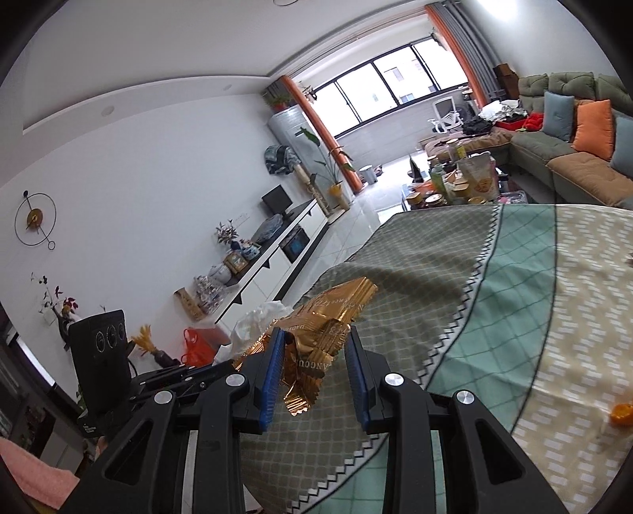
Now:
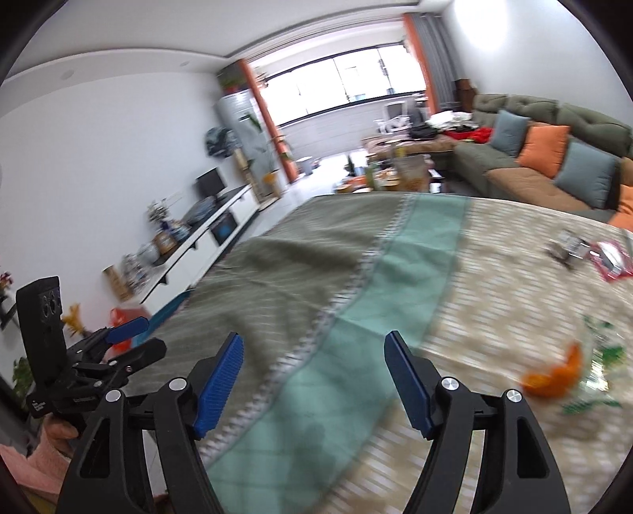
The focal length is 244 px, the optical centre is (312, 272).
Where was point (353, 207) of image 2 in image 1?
[439, 225]
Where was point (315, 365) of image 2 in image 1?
hidden
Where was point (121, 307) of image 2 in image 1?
[195, 326]
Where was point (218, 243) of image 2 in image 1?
[291, 260]
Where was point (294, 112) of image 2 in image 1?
[347, 122]
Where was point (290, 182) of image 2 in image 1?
[355, 192]
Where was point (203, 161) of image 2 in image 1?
[266, 180]
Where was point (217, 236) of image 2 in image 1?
[288, 253]
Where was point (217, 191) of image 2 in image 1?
[284, 208]
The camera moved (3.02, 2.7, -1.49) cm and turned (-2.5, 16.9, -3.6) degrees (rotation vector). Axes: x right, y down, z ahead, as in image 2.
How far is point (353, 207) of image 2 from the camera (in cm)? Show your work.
In image 1: (439, 225)
Lens distortion: too large to triangulate
Depth by eye ≈ 36.9 cm
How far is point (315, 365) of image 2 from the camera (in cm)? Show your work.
In image 1: hidden, so can't triangulate
Depth by eye ≈ 18.7 cm
